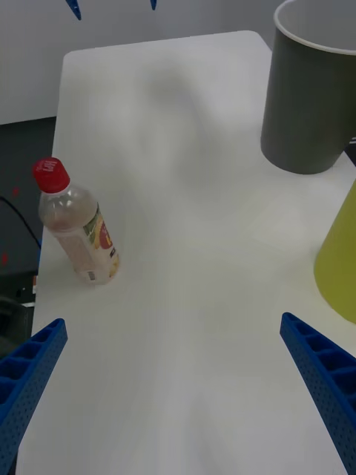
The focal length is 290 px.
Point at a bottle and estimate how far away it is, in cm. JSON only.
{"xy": [77, 221], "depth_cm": 32.8}
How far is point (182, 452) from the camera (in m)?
0.325
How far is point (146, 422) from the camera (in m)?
0.341
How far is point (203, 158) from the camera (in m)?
0.601
